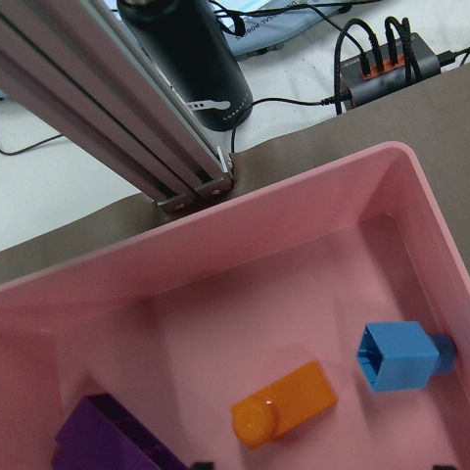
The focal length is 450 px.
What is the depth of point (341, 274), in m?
0.345
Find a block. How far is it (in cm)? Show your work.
Location: (302, 394)
Opposite edges: (235, 432), (326, 381)
Apparent size = √((326 - 235)² + (432 - 381)²) = 104 px
Physical size ≈ 6.8 cm
Distance from the camera = focal length × physical size / apparent size = 450 × 6.8 / 104 = 29.4 cm
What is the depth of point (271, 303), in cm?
35.1
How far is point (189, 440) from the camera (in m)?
0.338
